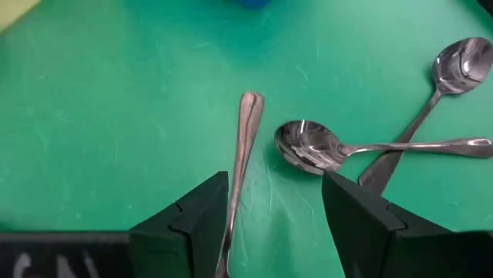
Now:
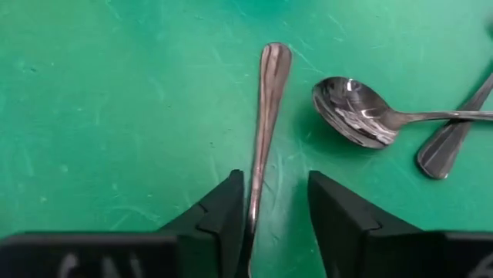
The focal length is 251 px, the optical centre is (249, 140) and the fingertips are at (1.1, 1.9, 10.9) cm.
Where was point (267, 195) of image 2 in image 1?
[242, 211]
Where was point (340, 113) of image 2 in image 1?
[294, 149]
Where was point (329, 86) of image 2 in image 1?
[285, 132]
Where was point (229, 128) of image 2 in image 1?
[214, 161]
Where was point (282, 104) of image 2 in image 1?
[256, 140]
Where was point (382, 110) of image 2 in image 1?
[329, 145]
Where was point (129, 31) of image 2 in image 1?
[140, 84]
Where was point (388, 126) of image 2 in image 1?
[333, 157]
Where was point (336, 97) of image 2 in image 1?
[290, 139]
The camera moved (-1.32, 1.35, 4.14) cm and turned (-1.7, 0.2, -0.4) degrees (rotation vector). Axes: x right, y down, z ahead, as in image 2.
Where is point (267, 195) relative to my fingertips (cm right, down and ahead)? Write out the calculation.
In image 1: (242, 211)
Lens distortion: small
With the camera's turn undone = (242, 211) rotated by (1.7, -0.2, 0.4) degrees = (241, 203)
Parallax in x = 241 − 267 = -26 px
Pixels from centre = 241 − 249 = -8 px
Depth = (focal length × move right − pixels from centre × move ahead) ÷ parallax = (251 × (-1.32) − (-8) × 4.14) ÷ (-26) = (-331.32 − (-33.12)) ÷ (-26) = -298.2 ÷ (-26) = 11.5 cm
Right of the camera = (x − centre x) × depth ÷ focal length = (267 − 249) × 11.5 ÷ 251 = 0.8 cm
Down from the camera = (y − centre y) × depth ÷ focal length = (195 − 140) × 11.5 ÷ 251 = 2.5 cm
From the fingertips = (right, down, depth) − fingertips = (0.8, 2.5, 11.5) − (1.1, 1.9, 10.9) = (-0.3, 0.6, 0.6) cm
Would closing now pinch that exact spot? yes
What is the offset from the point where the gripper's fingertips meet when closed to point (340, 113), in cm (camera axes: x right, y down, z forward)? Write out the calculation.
In image 1: (294, 149)
Lens distortion: small
With the camera's turn undone = (294, 149) rotated by (1.7, -0.2, 0.4) degrees = (293, 142)
Parallax in x = 293 − 340 = -47 px
Pixels from centre = 293 − 249 = 44 px
Depth = (focal length × move right − pixels from centre × move ahead) ÷ parallax = (251 × (-1.32) − 44 × 4.14) ÷ (-47) = (-331.32 − 182.16) ÷ (-47) = -513.48 ÷ (-47) = 10.9 cm
Right of the camera = (x − centre x) × depth ÷ focal length = (340 − 249) × 10.9 ÷ 251 = 4.0 cm
Down from the camera = (y − centre y) × depth ÷ focal length = (113 − 140) × 10.9 ÷ 251 = -1.2 cm
From the fingertips = (right, down, depth) − fingertips = (4.0, -1.2, 10.9) − (1.1, 1.9, 10.9) = (2.9, -3.1, 0.0) cm
Would closing now pinch that exact spot? no
